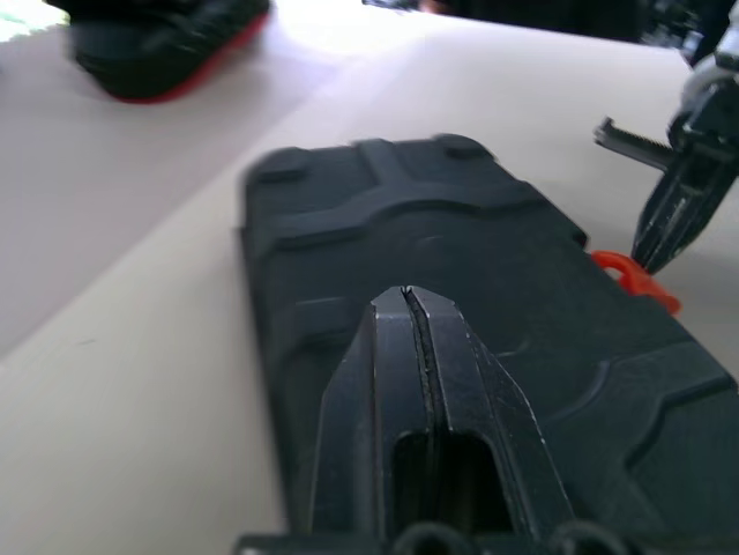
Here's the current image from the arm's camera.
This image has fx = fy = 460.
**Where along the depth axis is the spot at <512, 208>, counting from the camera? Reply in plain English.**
Its depth is about 8.2 inches.

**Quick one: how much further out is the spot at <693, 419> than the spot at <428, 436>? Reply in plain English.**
About 2.7 inches further away.

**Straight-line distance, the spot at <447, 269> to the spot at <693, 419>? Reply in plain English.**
Somewhere around 3.5 inches.

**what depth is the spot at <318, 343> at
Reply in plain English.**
Looks like 5.9 inches.

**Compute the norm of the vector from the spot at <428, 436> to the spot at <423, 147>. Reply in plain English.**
Somewhere around 8.4 inches.

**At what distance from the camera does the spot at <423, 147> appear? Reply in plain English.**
Its depth is about 9.8 inches.

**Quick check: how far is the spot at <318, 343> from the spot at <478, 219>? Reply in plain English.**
They're about 3.8 inches apart.

